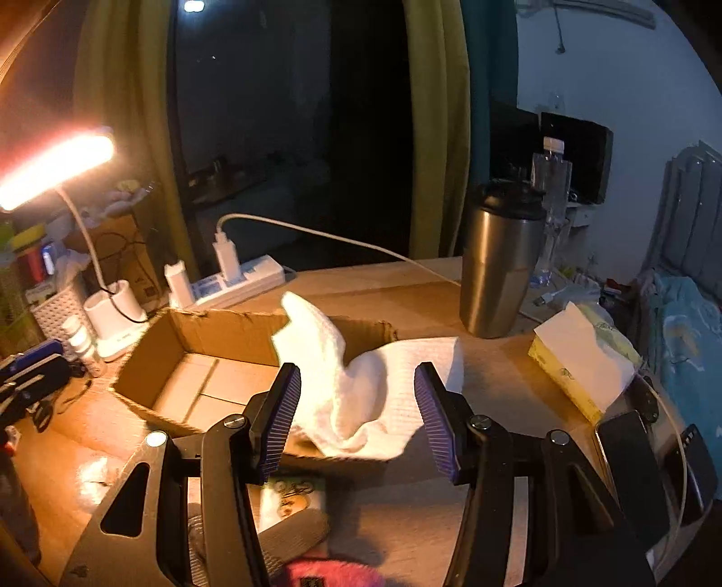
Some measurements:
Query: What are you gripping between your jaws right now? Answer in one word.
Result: Nothing
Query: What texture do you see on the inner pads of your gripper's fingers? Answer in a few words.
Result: Fine parallel ridges
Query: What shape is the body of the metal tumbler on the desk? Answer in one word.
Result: Cylindrical
Query: From where this photo was taken, how far away is the white cloth located at <357, 384>?
Result: 189 millimeters
